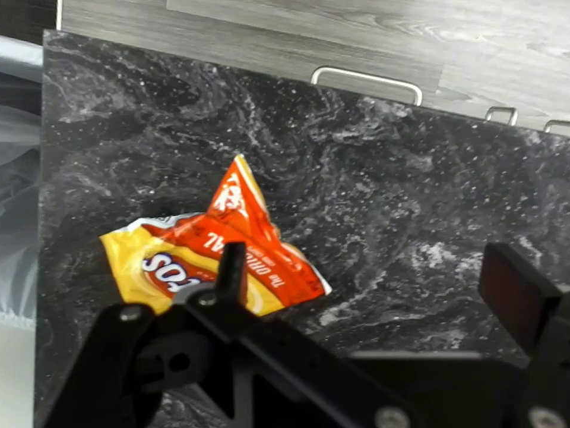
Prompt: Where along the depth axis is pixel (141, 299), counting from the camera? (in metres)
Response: Around 0.323 metres

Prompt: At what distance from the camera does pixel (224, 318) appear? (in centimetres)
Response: Around 10.7 centimetres

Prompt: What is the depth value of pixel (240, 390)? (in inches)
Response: Around 3.8 inches

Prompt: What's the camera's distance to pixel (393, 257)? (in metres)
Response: Around 0.327 metres

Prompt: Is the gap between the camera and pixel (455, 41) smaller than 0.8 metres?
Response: Nope

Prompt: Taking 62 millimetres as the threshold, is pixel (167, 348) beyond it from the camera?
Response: Yep

